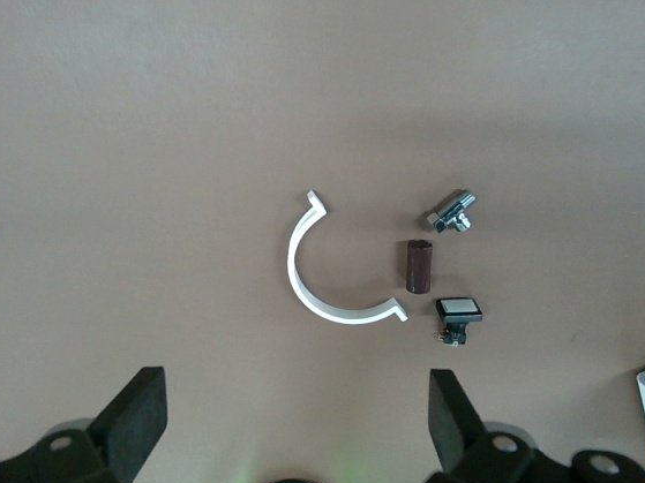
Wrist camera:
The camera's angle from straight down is 20°.
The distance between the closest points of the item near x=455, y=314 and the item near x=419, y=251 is 1.3 inches.
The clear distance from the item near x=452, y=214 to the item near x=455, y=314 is 3.7 inches.
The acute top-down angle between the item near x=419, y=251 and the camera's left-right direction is 90°.
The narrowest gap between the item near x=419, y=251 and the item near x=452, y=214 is 0.7 inches.
